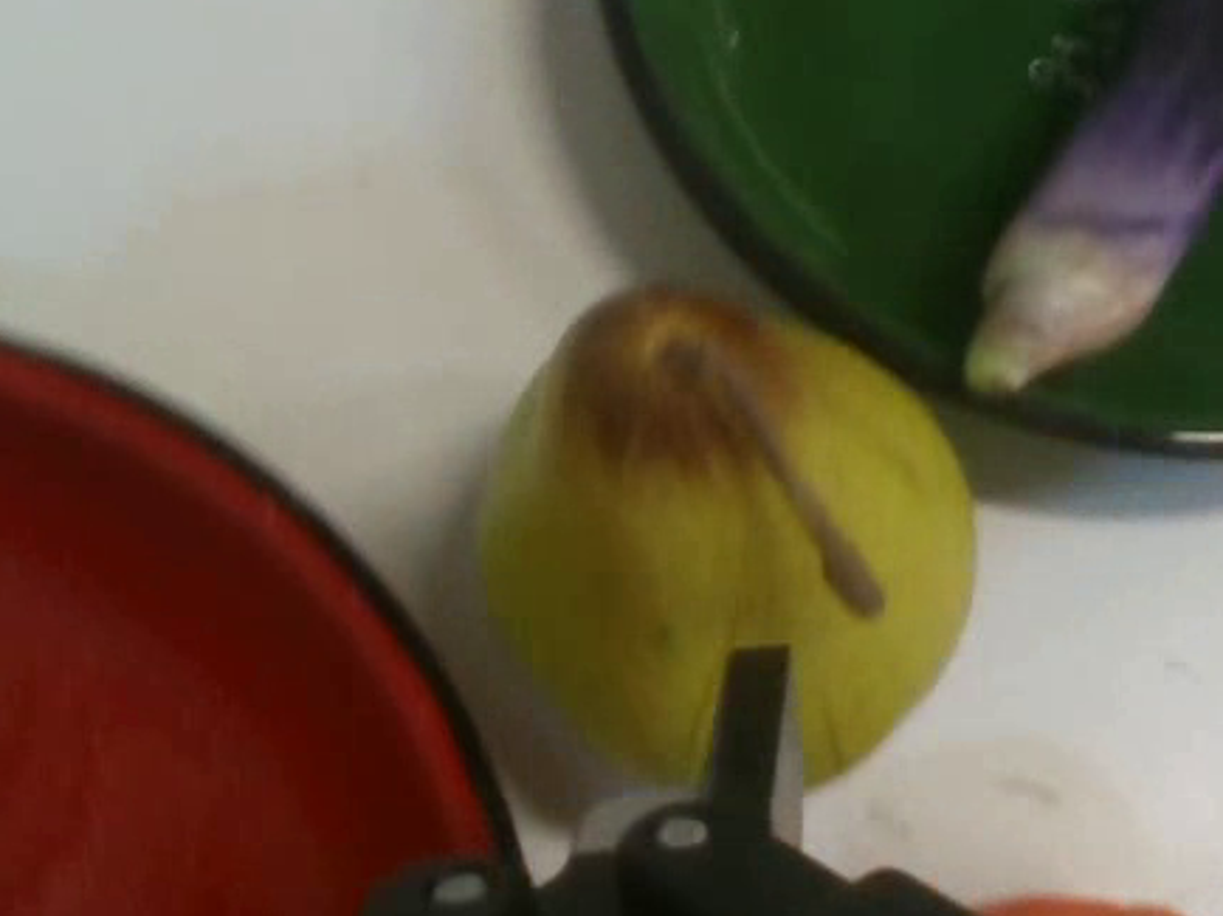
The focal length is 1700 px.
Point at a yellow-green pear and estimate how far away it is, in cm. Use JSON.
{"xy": [722, 534], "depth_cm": 22.4}
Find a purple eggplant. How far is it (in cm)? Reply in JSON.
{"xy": [1215, 83], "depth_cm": 31.2}
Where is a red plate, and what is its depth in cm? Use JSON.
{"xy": [147, 784], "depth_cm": 27.6}
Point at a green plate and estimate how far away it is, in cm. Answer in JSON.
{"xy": [793, 54], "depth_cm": 34.0}
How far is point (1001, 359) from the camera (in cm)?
28.2
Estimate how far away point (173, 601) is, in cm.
28.1
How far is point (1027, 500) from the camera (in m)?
0.316
